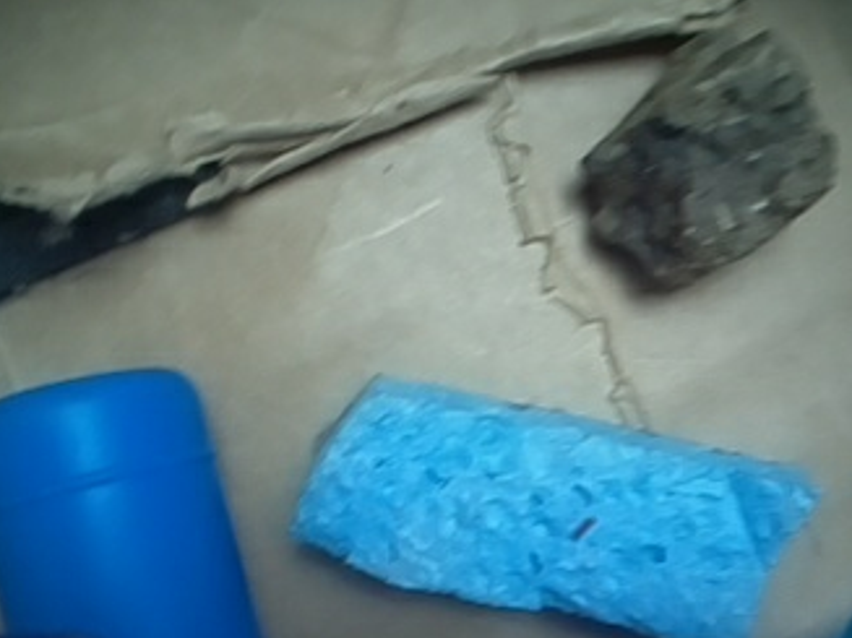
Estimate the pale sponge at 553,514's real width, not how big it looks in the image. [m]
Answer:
Around 0.028 m, I'd say.
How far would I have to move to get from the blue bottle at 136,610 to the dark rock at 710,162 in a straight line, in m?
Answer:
0.099 m
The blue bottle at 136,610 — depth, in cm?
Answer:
11.1 cm, roughly.
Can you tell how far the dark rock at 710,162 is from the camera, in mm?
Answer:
About 122 mm.
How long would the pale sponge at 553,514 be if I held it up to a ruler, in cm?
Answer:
It's about 6.6 cm long.
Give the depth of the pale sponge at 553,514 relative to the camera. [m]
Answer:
Maybe 0.119 m.
